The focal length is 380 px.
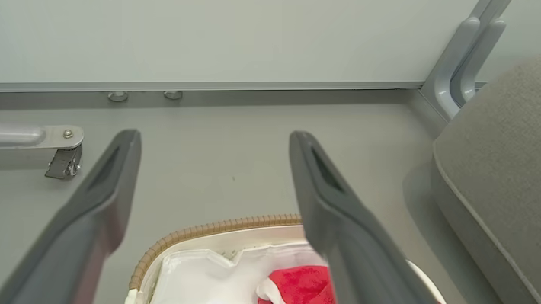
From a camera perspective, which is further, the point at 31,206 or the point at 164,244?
the point at 31,206

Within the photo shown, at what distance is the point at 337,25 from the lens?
0.667m

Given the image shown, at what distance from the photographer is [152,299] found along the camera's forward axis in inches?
15.08

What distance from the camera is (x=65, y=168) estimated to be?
1.674 ft

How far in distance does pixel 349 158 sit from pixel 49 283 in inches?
27.87

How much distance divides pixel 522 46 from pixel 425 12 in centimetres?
28.8

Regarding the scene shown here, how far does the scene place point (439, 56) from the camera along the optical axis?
2.645ft

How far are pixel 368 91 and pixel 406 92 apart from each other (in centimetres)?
9.4

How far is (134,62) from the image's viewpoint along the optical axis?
594 mm

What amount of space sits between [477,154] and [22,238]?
0.631m

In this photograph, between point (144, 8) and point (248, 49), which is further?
point (248, 49)

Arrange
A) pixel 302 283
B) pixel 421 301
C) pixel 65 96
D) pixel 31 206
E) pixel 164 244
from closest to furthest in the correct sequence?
pixel 421 301 → pixel 164 244 → pixel 302 283 → pixel 31 206 → pixel 65 96

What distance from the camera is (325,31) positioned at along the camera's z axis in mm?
669

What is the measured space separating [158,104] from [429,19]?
0.530 metres

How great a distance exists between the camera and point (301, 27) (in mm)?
645

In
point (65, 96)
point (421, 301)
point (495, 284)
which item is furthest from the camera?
point (65, 96)

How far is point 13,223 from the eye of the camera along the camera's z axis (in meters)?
0.484

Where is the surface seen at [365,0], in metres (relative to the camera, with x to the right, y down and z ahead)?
(0.159, -0.256, 0.645)

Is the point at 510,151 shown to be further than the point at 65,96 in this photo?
No

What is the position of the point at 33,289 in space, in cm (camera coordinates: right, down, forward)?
(-3.9, 2.3, 5.8)

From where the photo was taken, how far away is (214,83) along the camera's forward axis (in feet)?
2.232

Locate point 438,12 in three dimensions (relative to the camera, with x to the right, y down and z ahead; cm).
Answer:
(30.2, -25.4, 71.4)

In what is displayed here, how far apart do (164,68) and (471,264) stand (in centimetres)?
58.5
